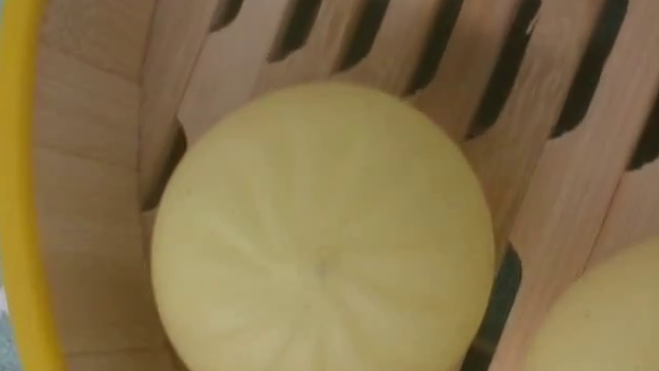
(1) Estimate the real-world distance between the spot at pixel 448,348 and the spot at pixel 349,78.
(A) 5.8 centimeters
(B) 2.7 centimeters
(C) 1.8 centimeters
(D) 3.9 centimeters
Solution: (A)
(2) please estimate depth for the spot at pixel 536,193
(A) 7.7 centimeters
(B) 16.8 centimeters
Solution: (B)
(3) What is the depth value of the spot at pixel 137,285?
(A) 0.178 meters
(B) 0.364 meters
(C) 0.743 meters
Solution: (A)
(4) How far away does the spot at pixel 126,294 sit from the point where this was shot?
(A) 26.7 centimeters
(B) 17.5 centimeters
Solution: (B)
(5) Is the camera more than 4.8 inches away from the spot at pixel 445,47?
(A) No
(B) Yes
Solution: (B)
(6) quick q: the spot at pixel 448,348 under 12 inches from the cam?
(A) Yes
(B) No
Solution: (A)
